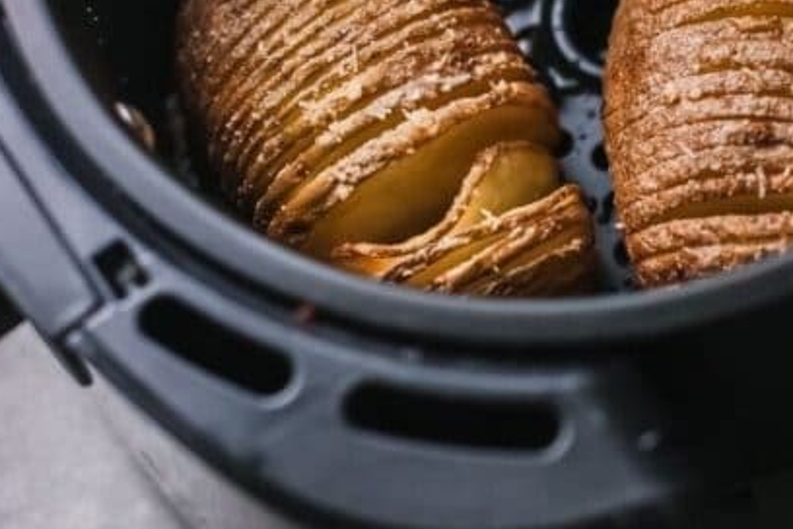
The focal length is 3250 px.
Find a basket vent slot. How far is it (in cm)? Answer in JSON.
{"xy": [451, 419], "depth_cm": 55.6}
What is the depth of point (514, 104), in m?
0.638
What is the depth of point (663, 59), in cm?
62.7
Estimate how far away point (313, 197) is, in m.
0.627
